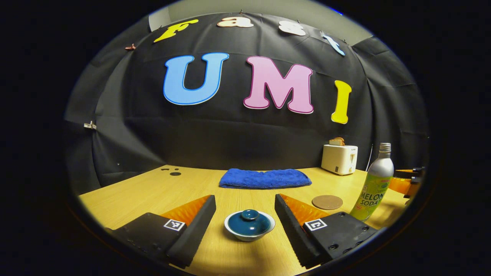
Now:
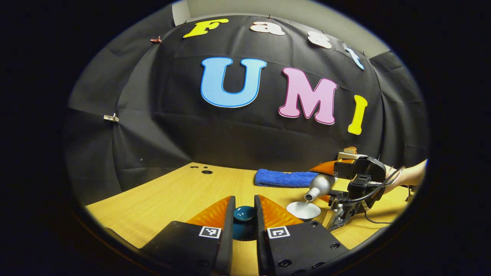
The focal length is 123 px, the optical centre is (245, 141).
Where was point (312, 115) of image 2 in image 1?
[284, 105]
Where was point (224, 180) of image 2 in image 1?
[188, 182]
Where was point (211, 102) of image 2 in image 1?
[172, 101]
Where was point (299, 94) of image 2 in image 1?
[266, 83]
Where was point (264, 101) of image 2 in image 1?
[228, 95]
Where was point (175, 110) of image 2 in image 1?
[143, 113]
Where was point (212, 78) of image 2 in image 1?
[174, 77]
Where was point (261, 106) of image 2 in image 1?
[225, 100]
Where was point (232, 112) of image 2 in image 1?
[195, 110]
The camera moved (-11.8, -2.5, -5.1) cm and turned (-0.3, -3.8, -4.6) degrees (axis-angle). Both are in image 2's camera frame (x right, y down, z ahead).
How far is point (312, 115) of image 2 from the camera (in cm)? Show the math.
Same point in image 1: (284, 105)
Lens distortion: too large to triangulate
Depth by eye ≈ 56.6 cm
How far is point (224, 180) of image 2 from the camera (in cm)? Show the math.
Same point in image 1: (188, 182)
Lens distortion: too large to triangulate
Depth by eye ≈ 46.7 cm
